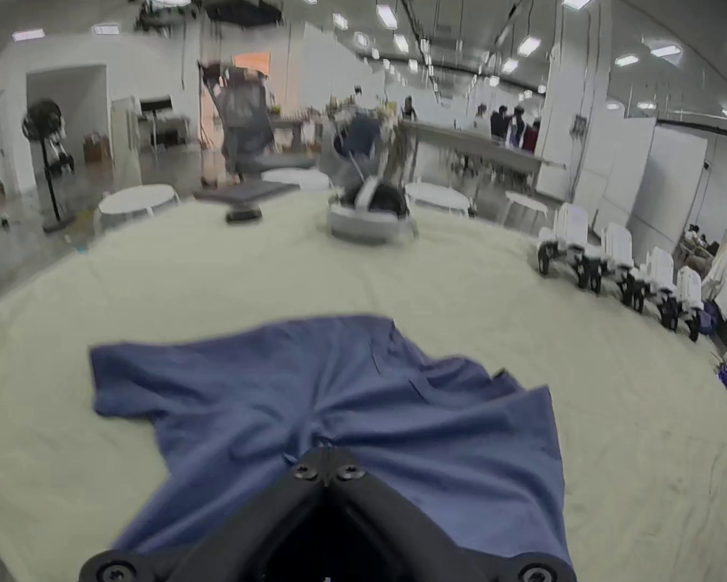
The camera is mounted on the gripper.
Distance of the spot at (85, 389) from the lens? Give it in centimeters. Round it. The distance from the camera to the spot at (85, 389) is 22 centimeters.
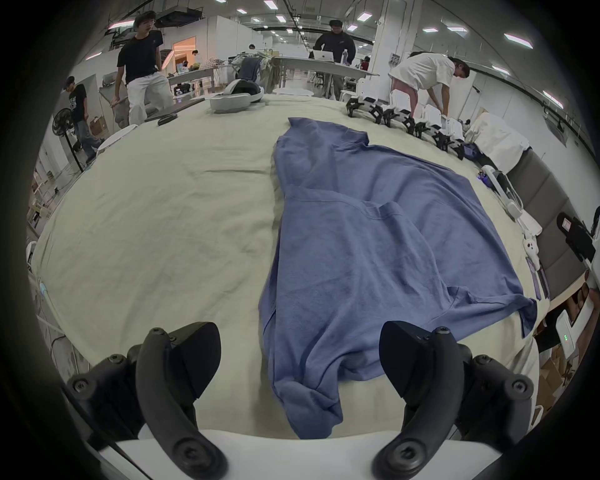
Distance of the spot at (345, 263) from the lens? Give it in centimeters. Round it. The distance from the camera to the spot at (345, 263) is 16 centimeters.
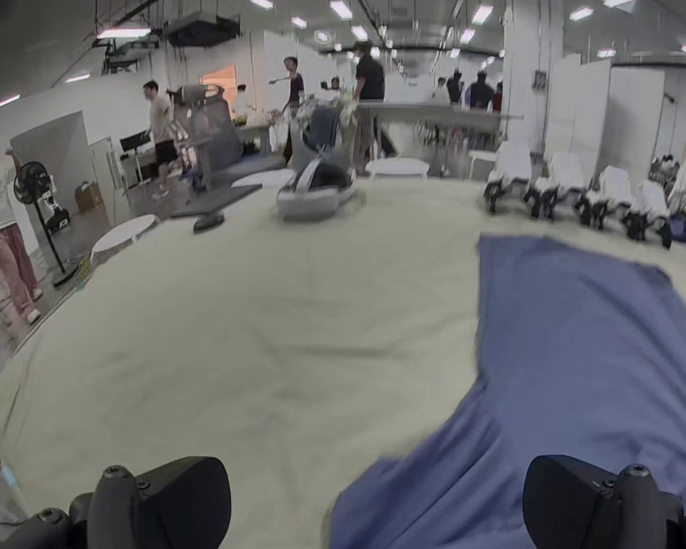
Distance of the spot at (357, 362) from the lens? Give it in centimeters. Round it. The distance from the camera to the spot at (357, 362) is 30 centimeters.
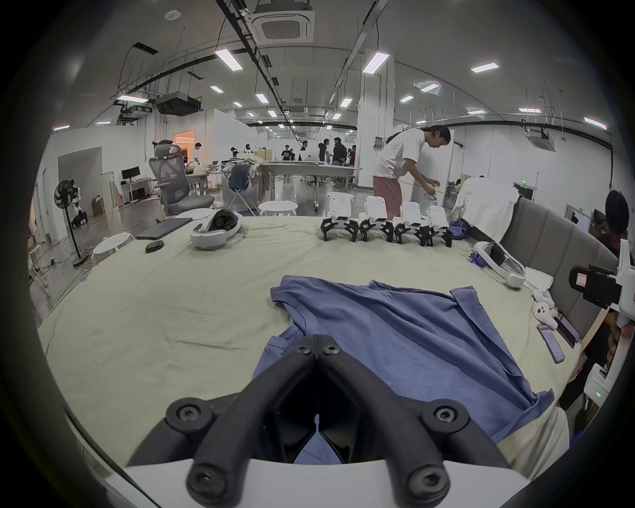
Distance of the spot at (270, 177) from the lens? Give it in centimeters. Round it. The distance from the camera to the spot at (270, 177) is 227 centimeters.
